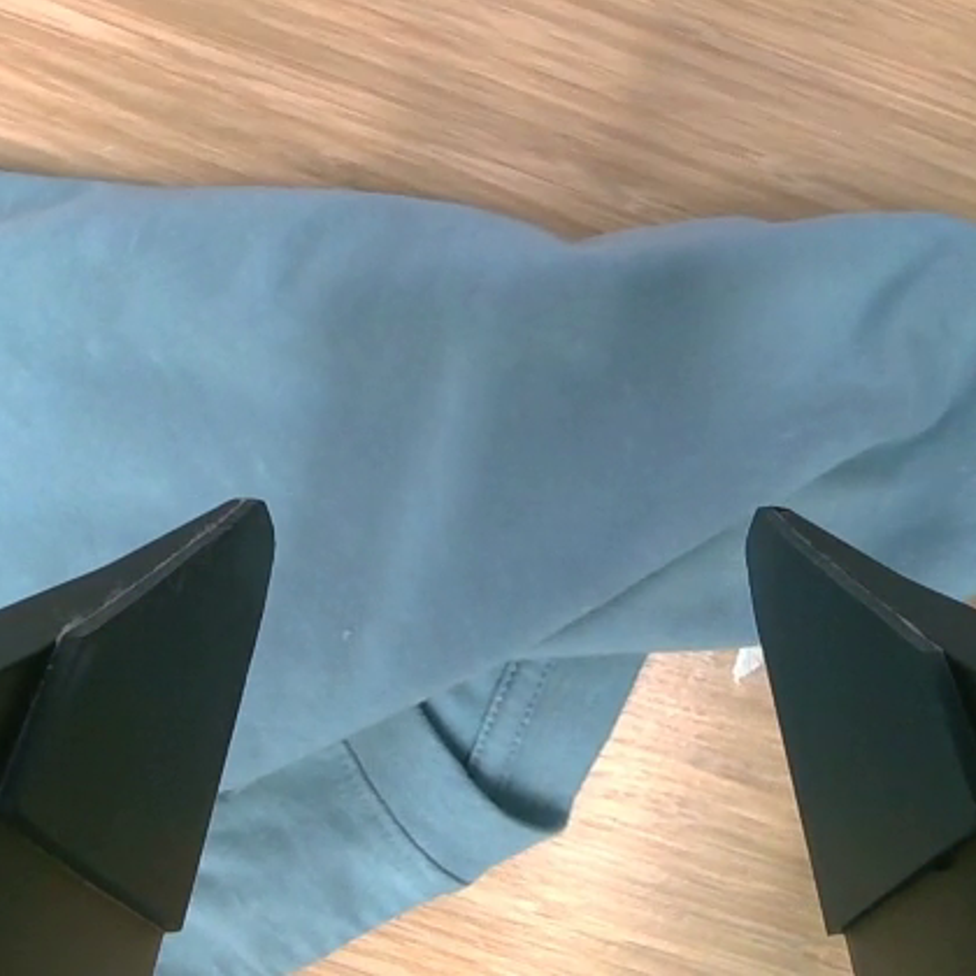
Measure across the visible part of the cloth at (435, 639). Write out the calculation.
Physical span ≈ 17.1 cm
Endpoints: (420, 900), (460, 207)
Apparent span = √((460 - 420)² + (900 - 207)²) = 694 px
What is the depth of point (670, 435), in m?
0.20
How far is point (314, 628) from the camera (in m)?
0.20
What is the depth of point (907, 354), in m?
0.19
